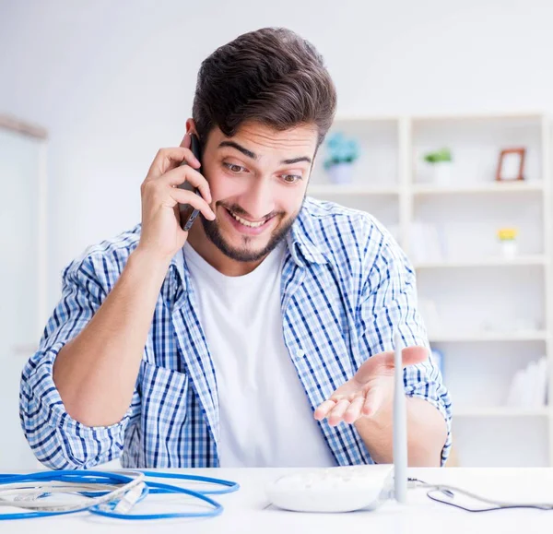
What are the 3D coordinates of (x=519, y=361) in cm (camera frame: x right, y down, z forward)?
(125, 48, 413)

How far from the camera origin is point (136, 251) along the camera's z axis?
4.53 feet

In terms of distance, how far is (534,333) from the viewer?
388 cm

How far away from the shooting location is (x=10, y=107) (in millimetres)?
4457

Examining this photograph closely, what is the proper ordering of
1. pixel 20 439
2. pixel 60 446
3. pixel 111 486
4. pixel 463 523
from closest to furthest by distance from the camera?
pixel 463 523
pixel 111 486
pixel 60 446
pixel 20 439

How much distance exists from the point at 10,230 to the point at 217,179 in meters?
2.73

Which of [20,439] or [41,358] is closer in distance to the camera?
[41,358]

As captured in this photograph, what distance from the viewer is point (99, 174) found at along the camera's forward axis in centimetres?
441

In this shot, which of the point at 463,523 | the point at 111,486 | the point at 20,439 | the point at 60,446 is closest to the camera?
the point at 463,523

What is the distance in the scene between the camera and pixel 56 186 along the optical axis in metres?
4.43

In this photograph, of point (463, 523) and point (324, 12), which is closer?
point (463, 523)

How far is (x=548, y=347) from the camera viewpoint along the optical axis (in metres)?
3.96

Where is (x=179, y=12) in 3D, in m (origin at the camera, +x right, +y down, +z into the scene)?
(-0.53, -1.39, 4.40)

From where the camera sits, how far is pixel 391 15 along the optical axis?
4.25 m

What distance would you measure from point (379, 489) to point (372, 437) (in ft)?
1.63

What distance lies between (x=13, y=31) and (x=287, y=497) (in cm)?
419

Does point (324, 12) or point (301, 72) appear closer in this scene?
point (301, 72)

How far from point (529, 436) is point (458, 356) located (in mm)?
530

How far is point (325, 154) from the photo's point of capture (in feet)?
13.9

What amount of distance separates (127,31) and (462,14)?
1799 millimetres

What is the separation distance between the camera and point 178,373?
143cm

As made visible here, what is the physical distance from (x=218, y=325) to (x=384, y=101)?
9.80 ft

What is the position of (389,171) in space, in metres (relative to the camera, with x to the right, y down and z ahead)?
(0.60, -0.51, 4.26)
